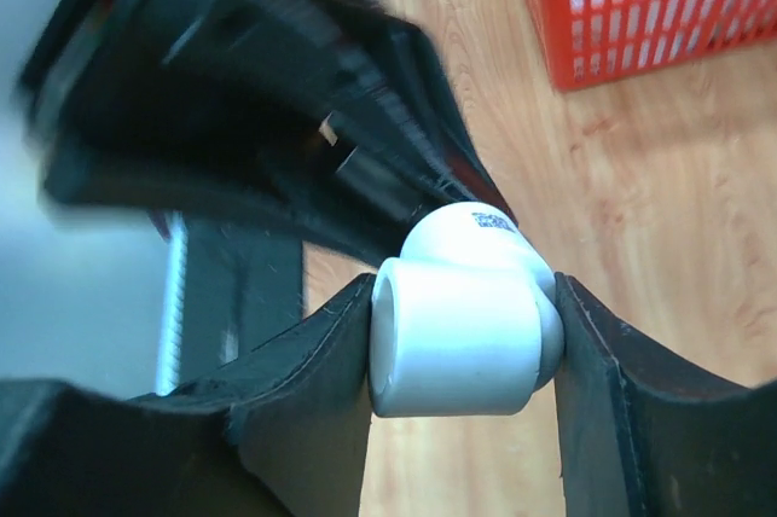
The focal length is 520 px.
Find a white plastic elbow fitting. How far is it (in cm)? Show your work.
Location: (464, 317)
Edge pixels: (372, 309), (555, 309)
Span in pixels = 555 - 372 = 183 px
Actual span ≈ 4.2 cm
Distance = focal length · actual span / span in pixels = 520 · 4.2 / 183 = 11.9 cm
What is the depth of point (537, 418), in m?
0.392
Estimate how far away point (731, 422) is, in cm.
4.4
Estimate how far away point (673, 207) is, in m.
0.435
